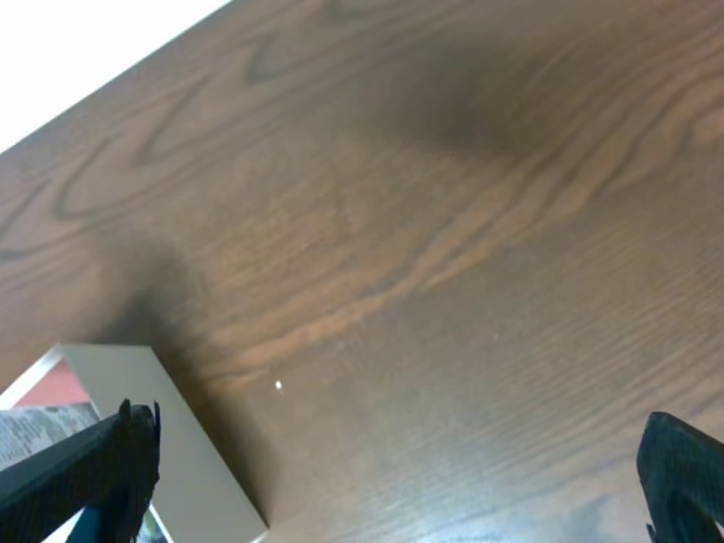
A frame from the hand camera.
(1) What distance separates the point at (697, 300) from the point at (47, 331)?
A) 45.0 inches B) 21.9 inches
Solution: B
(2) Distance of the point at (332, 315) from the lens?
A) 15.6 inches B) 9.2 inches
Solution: A
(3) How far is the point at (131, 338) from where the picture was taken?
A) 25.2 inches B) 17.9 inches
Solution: B
